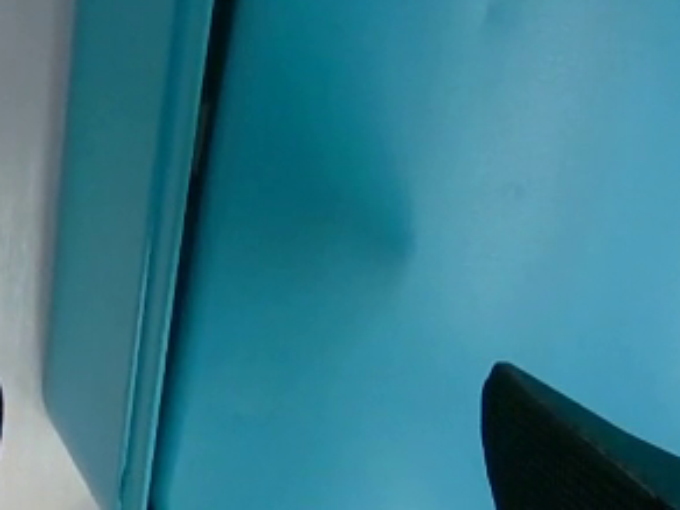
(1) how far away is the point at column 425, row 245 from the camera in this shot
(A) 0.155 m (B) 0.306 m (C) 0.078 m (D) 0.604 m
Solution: (A)
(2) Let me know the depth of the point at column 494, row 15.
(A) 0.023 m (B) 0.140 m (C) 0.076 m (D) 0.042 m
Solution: (B)
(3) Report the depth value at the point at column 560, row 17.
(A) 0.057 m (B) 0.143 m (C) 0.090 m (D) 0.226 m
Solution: (B)
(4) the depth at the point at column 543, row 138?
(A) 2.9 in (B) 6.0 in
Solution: (B)
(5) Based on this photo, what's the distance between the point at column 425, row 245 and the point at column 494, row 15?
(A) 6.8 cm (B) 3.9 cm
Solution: (B)
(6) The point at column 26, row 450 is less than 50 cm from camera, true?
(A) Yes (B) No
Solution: (A)
